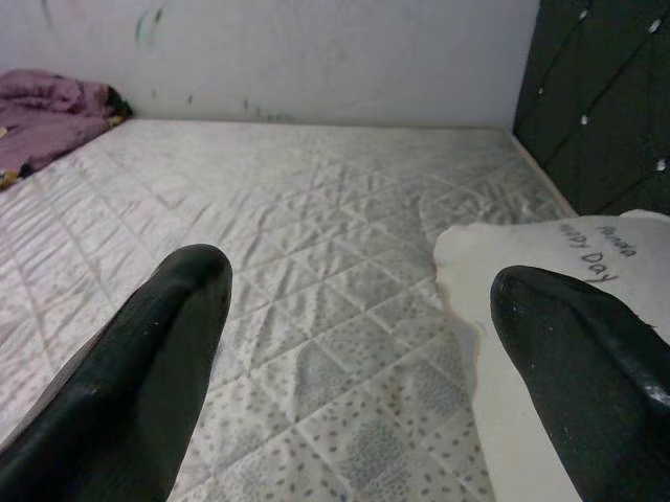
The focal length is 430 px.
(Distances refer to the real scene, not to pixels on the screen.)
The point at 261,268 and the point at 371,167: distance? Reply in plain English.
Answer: I get 46.1 centimetres.
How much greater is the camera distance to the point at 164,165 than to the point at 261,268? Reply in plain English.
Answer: It's 34.6 centimetres deeper.
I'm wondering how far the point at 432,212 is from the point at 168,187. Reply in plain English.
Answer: I get 58.4 centimetres.
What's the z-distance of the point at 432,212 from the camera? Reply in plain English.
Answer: Maybe 86.8 centimetres.
